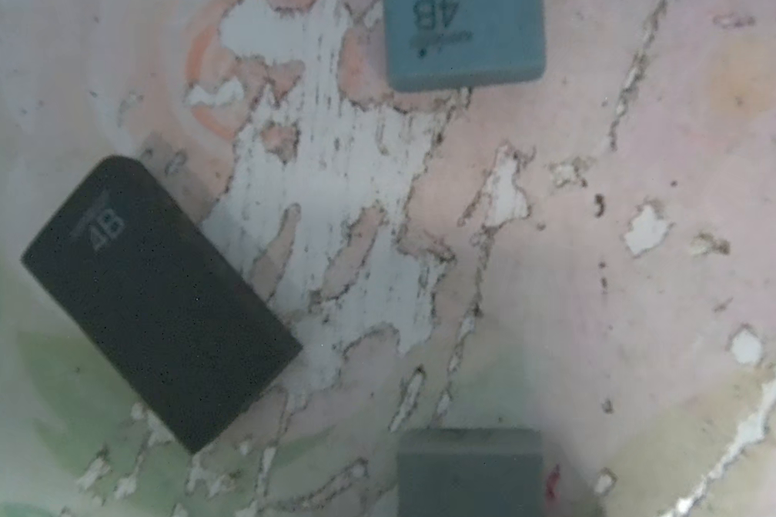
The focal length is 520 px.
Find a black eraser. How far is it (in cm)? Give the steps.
Location: (118, 256)
Endpoints: (68, 198), (249, 404)
Span in pixels = √((249 − 68)² + (404 − 198)²) = 274 px
True span ≈ 4.3 cm
Distance = focal length × true span ÷ span in pixels = 520 × 4.3 ÷ 274 = 8.2 cm
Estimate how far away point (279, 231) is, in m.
0.092
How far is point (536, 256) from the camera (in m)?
0.088
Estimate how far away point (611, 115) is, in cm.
8.5
